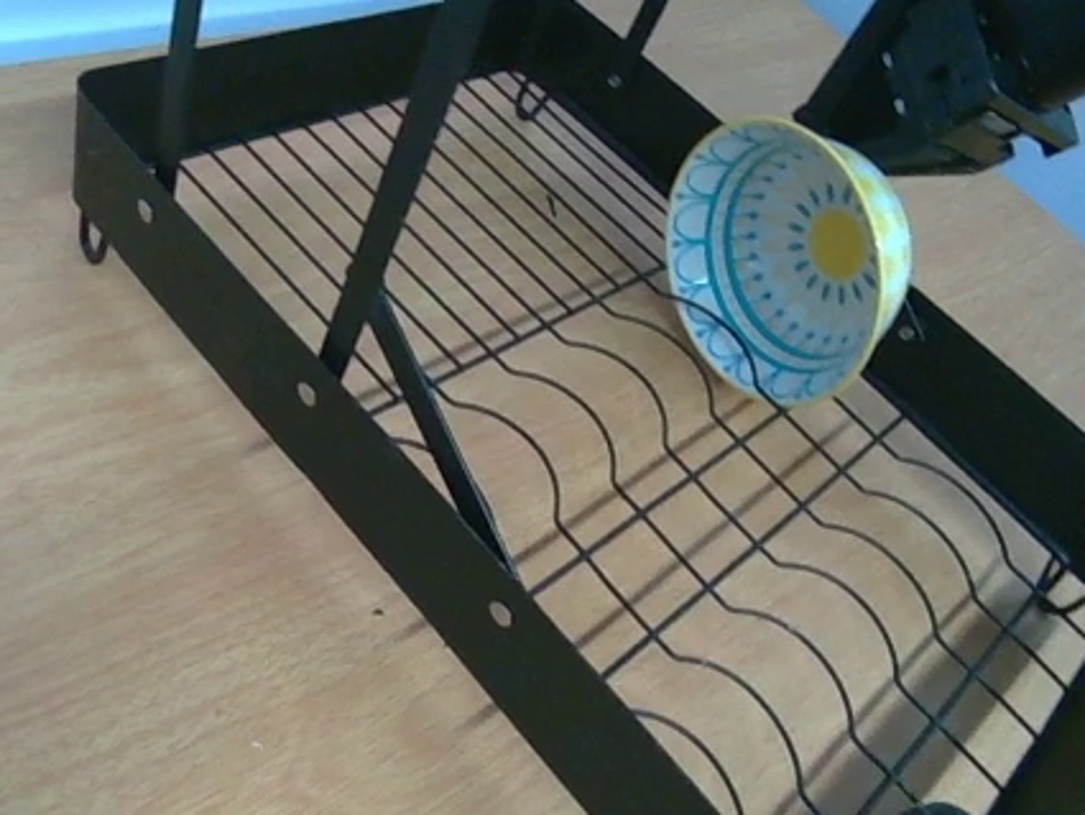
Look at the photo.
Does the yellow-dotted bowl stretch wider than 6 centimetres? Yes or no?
Yes
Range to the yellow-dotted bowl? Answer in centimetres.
44.3
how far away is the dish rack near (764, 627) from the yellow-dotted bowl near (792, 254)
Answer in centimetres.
16.9
